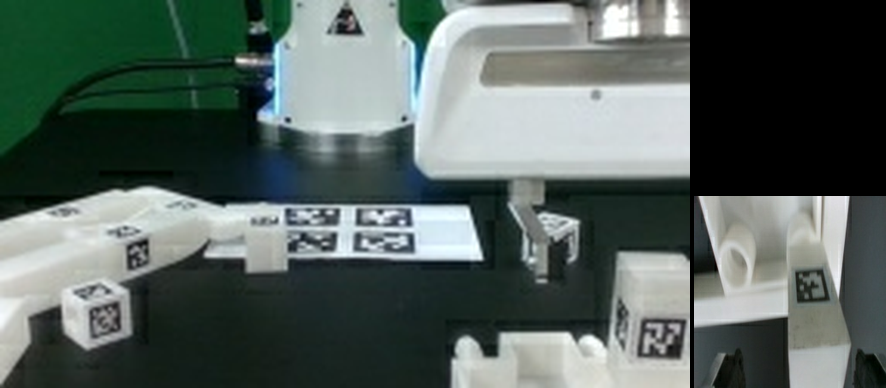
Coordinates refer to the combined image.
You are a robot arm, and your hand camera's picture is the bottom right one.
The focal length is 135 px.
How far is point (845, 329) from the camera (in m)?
0.072
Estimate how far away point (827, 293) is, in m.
0.086
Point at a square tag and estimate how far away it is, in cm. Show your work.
Position in the image: (810, 284)
Edge pixels: (796, 286), (826, 284)
Size in pixels = √((826 - 796)² + (286 - 284)²) = 30 px
Real size ≈ 2.0 cm
Distance from the camera = focal length × real size / size in pixels = 135 × 2.0 / 30 = 9.0 cm
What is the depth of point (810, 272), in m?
0.097
